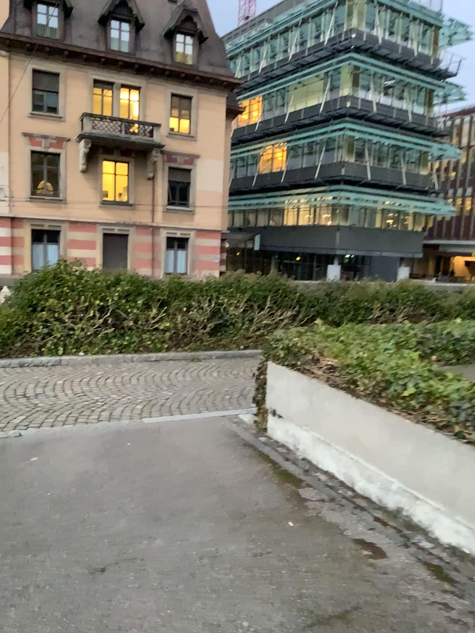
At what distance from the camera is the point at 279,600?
94.1 inches

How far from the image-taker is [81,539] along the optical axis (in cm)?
286

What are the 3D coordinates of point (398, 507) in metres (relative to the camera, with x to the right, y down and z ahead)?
(1.00, 1.22, 3.25)

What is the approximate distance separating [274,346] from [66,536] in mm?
2271

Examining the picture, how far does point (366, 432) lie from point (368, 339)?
99cm

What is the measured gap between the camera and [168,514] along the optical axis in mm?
3176

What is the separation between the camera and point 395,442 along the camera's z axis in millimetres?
3221

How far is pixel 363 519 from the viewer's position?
3.22m

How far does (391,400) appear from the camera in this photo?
336cm

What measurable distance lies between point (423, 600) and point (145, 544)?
4.63 feet

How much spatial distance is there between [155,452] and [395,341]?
2116mm

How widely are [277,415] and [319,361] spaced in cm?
74

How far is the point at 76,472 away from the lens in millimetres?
3738

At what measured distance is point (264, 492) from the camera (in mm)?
3561

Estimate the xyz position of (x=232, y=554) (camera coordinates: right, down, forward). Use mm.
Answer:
(-21, 1284, 2760)

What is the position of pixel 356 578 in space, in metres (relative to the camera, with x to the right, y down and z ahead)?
(0.59, 1.32, 2.58)

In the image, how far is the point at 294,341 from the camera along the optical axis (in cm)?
441
